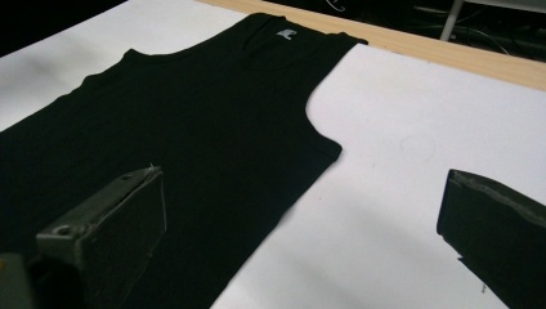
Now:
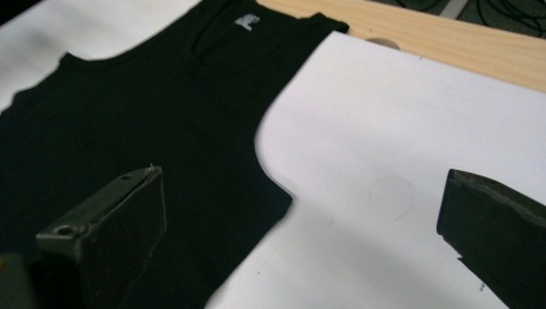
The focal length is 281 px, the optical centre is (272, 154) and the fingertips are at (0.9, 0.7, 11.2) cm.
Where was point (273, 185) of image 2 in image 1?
[325, 140]
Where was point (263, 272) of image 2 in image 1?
[323, 198]
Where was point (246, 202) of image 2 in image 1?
[305, 151]
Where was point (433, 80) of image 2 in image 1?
[440, 76]
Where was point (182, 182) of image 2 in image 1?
[247, 138]
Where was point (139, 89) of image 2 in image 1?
[200, 76]
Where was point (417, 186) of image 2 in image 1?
[437, 142]
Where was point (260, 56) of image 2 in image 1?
[301, 56]
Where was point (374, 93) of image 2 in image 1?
[395, 83]
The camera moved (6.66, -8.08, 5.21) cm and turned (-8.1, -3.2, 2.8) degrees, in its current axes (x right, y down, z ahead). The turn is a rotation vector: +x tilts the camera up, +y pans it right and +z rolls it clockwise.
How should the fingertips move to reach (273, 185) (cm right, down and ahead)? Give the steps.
Match in image 1: (325, 140)
Lens distortion: small
Without the rotation = (325, 140) rotated by (8.1, 3.2, -2.8) degrees = (341, 96)
Disparity in y = 96 - 185 = -89 px
Pixels from centre = 96 - 154 = -58 px
Depth = (focal length * move down - pixels from centre * move ahead) / disparity = (281 * (-8.08) - (-58) * 5.21) / (-89) = (-2270.48 - (-302.18)) / (-89) = -1968.3 / (-89) = 22.1 cm
Right of the camera = (x - centre x) * depth / focal length = (273 - 272) * 22.1 / 281 = 0.1 cm
Down from the camera = (y - centre y) * depth / focal length = (185 - 154) * 22.1 / 281 = 2.4 cm
From the fingertips = (right, down, depth) - fingertips = (0.1, 2.4, 22.1) - (0.9, 0.7, 11.2) = (-0.8, 1.7, 10.9) cm
Would closing now pinch that exact spot? no
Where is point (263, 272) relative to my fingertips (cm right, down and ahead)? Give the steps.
Match in image 1: (323, 198)
Lens distortion: small
Without the rotation = (323, 198) rotated by (8.1, 3.2, -2.8) degrees = (340, 155)
Disparity in y = 155 - 272 = -117 px
Pixels from centre = 155 - 154 = 1 px
Depth = (focal length * move down - pixels from centre * move ahead) / disparity = (281 * (-8.08) - 1 * 5.21) / (-117) = (-2270.48 - 5.21) / (-117) = -2275.69 / (-117) = 19.5 cm
Right of the camera = (x - centre x) * depth / focal length = (263 - 272) * 19.5 / 281 = -0.6 cm
Down from the camera = (y - centre y) * depth / focal length = (272 - 154) * 19.5 / 281 = 8.2 cm
From the fingertips = (right, down, depth) - fingertips = (-0.6, 8.2, 19.5) - (0.9, 0.7, 11.2) = (-1.5, 7.5, 8.3) cm
Would closing now pinch that exact spot? no
